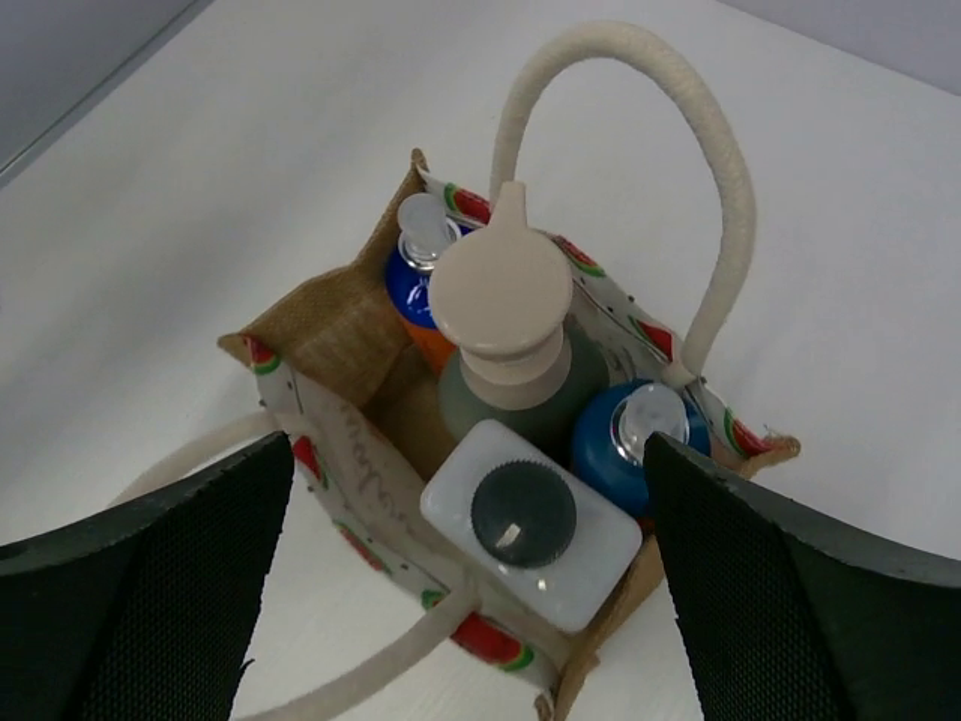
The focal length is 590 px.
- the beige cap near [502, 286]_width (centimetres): 4.7
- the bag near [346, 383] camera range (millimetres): 339
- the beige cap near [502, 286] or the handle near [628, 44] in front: handle
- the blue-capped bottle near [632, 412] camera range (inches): 7.7
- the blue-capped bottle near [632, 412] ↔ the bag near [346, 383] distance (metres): 0.191
